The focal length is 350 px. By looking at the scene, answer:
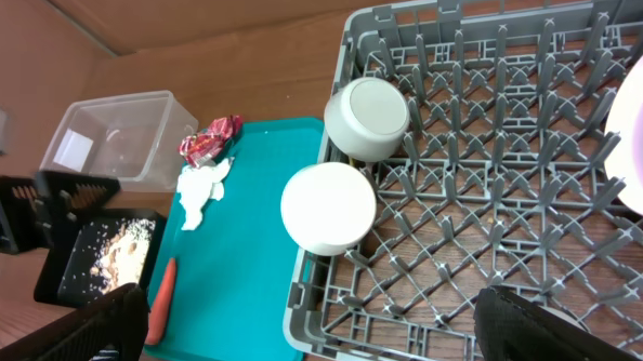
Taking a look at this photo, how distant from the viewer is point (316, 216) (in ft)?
1.358

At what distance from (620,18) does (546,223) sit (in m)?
0.295

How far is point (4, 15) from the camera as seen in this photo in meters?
0.748

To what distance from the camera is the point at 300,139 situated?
606mm

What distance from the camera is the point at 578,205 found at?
0.413 metres

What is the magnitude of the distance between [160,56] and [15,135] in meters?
0.381

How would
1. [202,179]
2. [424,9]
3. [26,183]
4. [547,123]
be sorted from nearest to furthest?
[26,183], [547,123], [424,9], [202,179]

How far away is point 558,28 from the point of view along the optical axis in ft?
1.613

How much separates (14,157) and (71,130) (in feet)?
0.617

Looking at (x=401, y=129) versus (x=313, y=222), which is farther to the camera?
(x=401, y=129)

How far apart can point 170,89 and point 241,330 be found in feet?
1.856

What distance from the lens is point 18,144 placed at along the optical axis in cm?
79.8

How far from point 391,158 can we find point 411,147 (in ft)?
0.165

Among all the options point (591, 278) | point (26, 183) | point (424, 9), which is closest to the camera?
point (26, 183)

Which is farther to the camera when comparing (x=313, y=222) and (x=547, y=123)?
(x=547, y=123)

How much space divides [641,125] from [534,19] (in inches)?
7.94

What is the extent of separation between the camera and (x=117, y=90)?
87.4 centimetres

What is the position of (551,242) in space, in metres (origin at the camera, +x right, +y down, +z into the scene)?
(0.248, 0.067, 0.385)

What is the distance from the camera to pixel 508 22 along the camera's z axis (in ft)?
1.632

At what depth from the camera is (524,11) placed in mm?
481

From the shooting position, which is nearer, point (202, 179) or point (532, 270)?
point (532, 270)

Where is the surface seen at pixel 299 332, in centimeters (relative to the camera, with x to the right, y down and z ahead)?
(-2.6, 17.3, 40.2)

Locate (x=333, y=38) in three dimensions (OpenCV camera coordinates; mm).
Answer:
(24, -273, 670)
